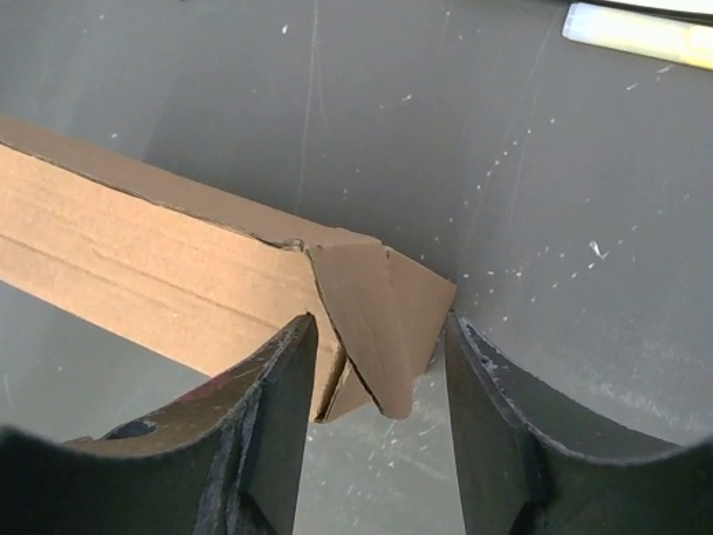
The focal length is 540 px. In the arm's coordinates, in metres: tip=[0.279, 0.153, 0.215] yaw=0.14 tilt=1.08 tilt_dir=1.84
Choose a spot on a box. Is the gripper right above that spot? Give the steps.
Box: pixel (191, 269)
Where the gripper would land: (456, 343)
Offset right in the picture ≈ -0.069 m
Offset up in the picture ≈ 0.020 m
Picture right, in the arm's axes = (cos(yaw), sin(yaw)) = (cos(0.14), sin(0.14)) = (0.990, 0.140)
Picture up, in the arm's axes = (-sin(yaw), cos(yaw)) = (-0.140, 0.990)
Move = offset right × picture right + offset up × picture up = -0.069 × (0.990, 0.140) + 0.020 × (-0.140, 0.990) = (-0.071, 0.010) m
New position = tip + move = (0.279, 0.153) + (-0.071, 0.010) = (0.208, 0.163) m
Distance to move = √((-0.071)² + 0.010²) = 0.072 m
Lined up (within 0.02 m)? 0.072 ≥ 0.02, so no
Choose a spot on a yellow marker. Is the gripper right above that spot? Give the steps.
Yellow marker: pixel (709, 48)
Where the gripper would land: (456, 343)
Offset right in the picture ≈ 0.156 m
Offset up in the picture ≈ 0.172 m
Picture right, in the arm's axes = (cos(yaw), sin(yaw)) = (cos(0.14), sin(0.14)) = (0.990, 0.140)
Picture up, in the arm's axes = (-sin(yaw), cos(yaw)) = (-0.140, 0.990)
Move = offset right × picture right + offset up × picture up = 0.156 × (0.990, 0.140) + 0.172 × (-0.140, 0.990) = (0.130, 0.192) m
New position = tip + move = (0.279, 0.153) + (0.130, 0.192) = (0.409, 0.345) m
Distance to move = √(0.130² + 0.192²) = 0.232 m
Lined up (within 0.02 m)? 0.232 ≥ 0.02, so no
